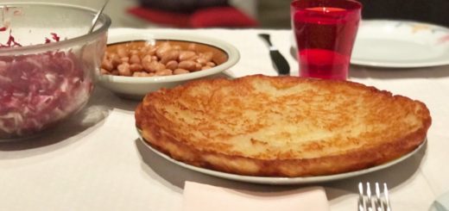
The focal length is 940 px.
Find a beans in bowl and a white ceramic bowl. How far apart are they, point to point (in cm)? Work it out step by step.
Beans in bowl: pixel (159, 58), depth ≈ 122.6 cm
White ceramic bowl: pixel (162, 82), depth ≈ 112.1 cm
Difference in the image plane ≈ 3.5 cm
Depth difference = 122.6 - 112.1 = 10.5 cm
Distance = √(difference in the image plane² + depth difference²) = √(3.5² + 10.5²) = 11.1 cm
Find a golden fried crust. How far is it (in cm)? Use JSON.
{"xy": [281, 124], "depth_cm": 102.6}
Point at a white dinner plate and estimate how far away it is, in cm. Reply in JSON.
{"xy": [280, 180], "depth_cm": 91.2}
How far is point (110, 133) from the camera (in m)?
1.080
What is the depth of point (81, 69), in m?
1.069
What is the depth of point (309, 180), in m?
0.913
